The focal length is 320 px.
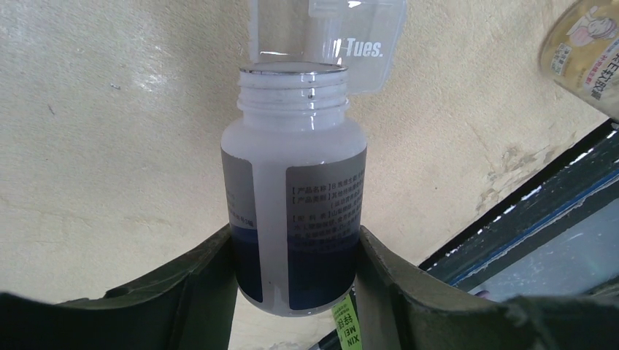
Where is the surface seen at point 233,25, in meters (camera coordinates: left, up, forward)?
(0.032, 0.061, 0.127)

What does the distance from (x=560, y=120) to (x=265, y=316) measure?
0.314m

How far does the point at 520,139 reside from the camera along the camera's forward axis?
0.223 meters

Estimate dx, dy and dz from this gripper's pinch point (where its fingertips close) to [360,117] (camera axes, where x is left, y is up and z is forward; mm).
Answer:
(-33, 58, 27)

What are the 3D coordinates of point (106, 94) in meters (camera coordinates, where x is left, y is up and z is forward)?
(0.089, 0.035, 0.133)

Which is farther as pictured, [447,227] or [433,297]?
[447,227]

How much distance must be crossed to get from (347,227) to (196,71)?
0.093m

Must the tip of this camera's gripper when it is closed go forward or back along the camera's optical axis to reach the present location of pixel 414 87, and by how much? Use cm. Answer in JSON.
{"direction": "forward", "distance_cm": 2.2}

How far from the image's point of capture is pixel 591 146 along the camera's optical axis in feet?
0.807

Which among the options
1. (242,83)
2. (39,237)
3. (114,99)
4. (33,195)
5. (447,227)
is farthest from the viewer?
(447,227)

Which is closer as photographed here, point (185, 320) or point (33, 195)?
point (185, 320)

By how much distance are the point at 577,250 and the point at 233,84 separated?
0.459 m

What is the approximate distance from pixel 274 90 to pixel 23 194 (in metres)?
0.156

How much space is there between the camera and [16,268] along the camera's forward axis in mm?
194

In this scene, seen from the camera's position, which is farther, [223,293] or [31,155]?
[31,155]

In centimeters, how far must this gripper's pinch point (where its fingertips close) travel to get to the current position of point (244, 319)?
22.6

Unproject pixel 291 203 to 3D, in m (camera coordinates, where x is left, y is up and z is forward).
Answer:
(0.007, -0.008, 0.095)

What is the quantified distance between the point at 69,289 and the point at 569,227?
1.509 feet

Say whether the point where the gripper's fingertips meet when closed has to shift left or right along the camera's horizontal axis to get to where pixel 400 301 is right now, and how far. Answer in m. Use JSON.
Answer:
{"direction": "right", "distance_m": 0.027}

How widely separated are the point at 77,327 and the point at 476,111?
210 mm

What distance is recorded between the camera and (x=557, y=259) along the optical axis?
15.52 inches

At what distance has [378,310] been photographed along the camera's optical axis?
0.093 metres

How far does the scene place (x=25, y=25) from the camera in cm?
11.0

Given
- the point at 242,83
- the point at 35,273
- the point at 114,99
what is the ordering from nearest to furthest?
the point at 242,83
the point at 114,99
the point at 35,273

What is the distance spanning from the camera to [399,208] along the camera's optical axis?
0.249m

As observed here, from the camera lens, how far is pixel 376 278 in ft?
0.312

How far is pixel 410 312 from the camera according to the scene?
6.4cm
